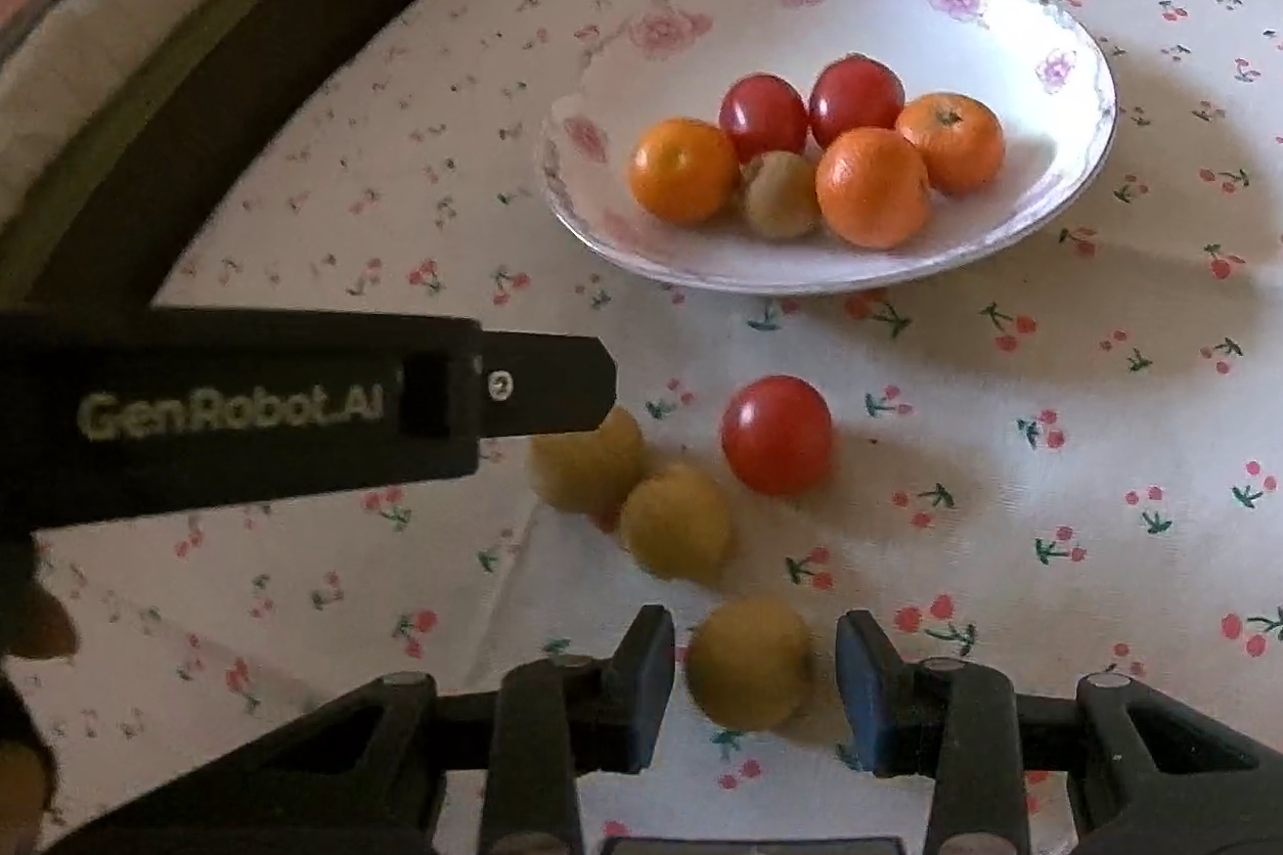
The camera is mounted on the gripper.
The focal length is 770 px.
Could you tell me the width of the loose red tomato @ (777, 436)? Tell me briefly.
About 2.8 centimetres across.
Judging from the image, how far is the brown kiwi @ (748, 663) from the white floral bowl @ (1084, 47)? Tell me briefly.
About 21.5 centimetres apart.
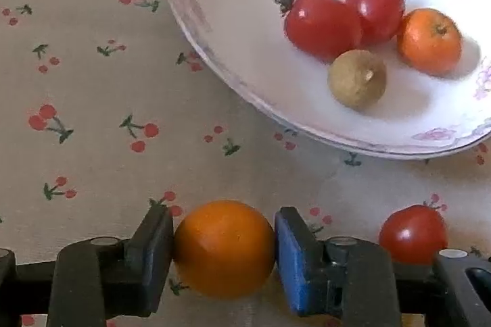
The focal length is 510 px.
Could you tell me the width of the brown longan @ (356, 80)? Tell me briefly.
About 2.6 centimetres across.
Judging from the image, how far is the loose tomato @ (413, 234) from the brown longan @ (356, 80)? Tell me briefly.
About 6.6 centimetres apart.
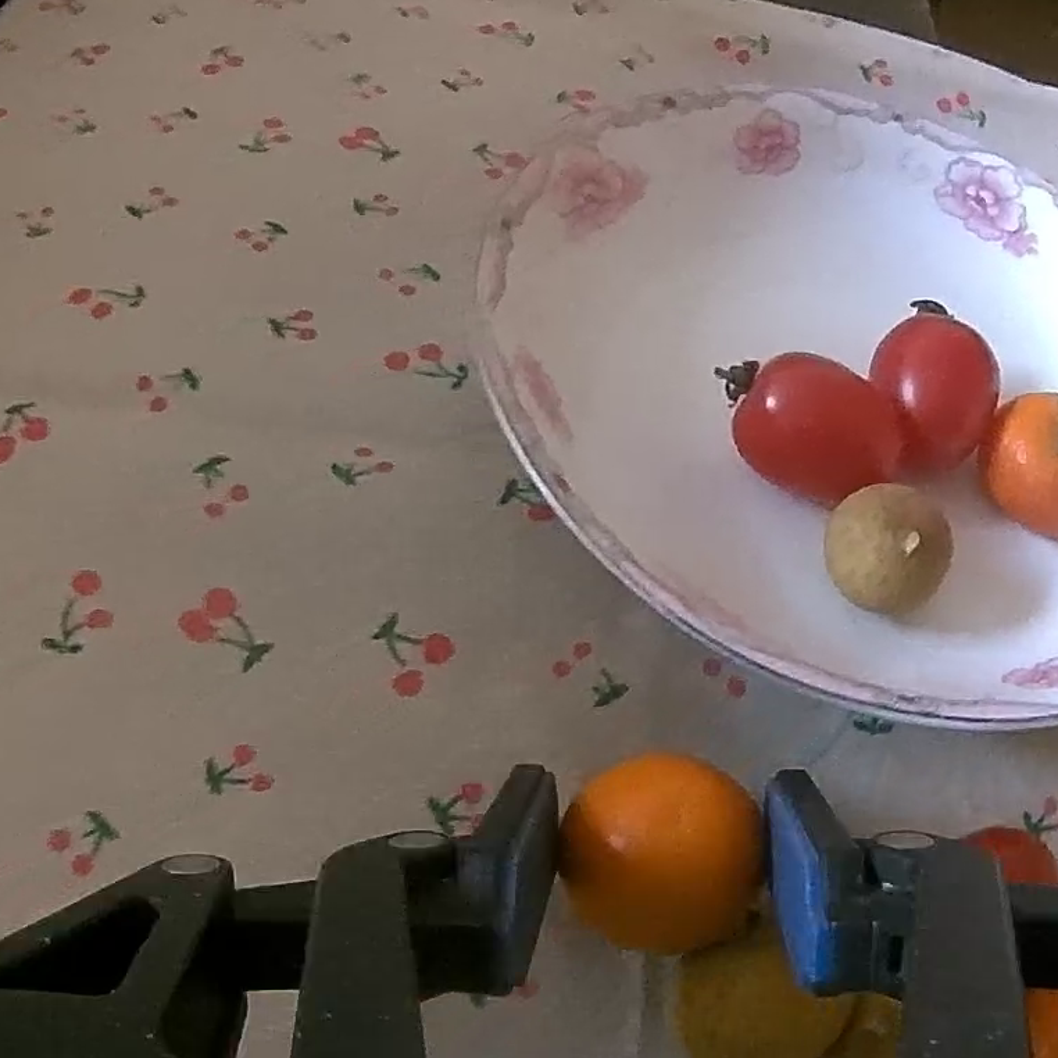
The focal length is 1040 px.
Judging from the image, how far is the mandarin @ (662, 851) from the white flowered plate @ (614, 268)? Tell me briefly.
About 14.9 centimetres apart.
